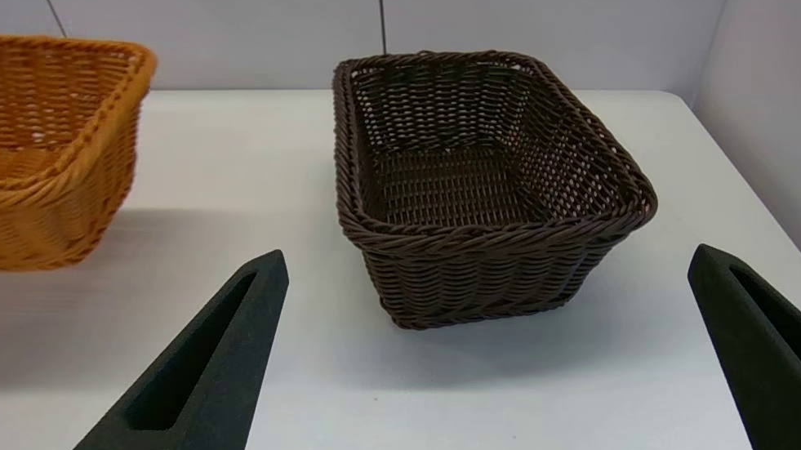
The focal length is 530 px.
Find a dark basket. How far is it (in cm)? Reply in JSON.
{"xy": [493, 190], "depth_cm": 48.7}
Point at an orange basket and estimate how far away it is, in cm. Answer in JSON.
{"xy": [25, 98], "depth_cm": 42.9}
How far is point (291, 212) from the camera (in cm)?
47.9
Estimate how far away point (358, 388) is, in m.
0.324
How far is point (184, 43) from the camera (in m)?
0.654
